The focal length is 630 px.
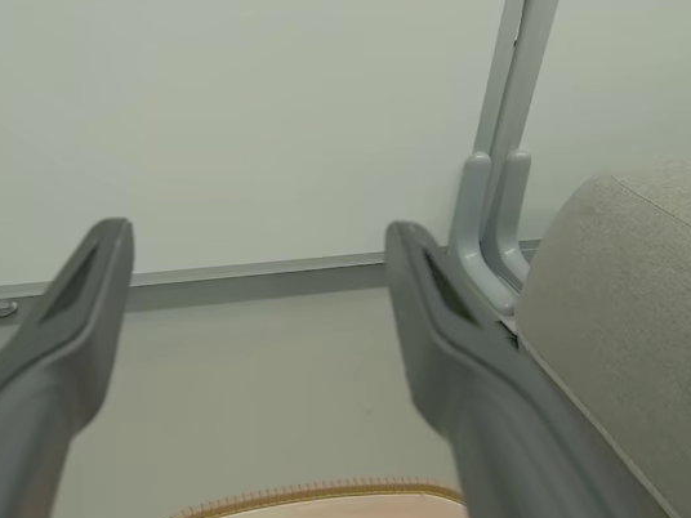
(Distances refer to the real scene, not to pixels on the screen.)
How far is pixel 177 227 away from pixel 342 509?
1.421ft

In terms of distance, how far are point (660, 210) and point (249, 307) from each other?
1.735 feet

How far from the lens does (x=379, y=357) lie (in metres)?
0.862

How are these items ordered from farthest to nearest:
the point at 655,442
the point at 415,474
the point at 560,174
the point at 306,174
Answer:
the point at 560,174, the point at 306,174, the point at 415,474, the point at 655,442

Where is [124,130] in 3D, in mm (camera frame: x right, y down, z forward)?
(-259, -152, 709)

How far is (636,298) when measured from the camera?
0.602 meters

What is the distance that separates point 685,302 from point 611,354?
0.091 m

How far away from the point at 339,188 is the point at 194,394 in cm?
33.2

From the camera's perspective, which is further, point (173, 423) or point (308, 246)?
point (308, 246)

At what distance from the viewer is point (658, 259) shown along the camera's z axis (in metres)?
0.590

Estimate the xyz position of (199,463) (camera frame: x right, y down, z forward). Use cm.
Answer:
(-15.6, 21.9, 67.8)

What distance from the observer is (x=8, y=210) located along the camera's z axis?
27.82 inches

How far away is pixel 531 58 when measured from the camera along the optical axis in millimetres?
866

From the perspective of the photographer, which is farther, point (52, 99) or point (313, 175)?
point (313, 175)

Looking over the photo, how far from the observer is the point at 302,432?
0.736 meters

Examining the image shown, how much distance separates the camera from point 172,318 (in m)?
0.871

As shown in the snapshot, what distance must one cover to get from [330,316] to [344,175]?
0.678ft

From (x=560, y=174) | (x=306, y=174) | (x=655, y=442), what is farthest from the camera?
(x=560, y=174)

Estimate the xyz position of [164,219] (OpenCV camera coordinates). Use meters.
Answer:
(-0.232, -0.050, 0.792)

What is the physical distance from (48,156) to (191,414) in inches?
13.65

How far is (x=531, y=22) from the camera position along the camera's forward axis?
84.1cm

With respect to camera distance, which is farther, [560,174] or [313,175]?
[560,174]

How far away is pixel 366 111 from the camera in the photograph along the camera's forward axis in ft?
2.688
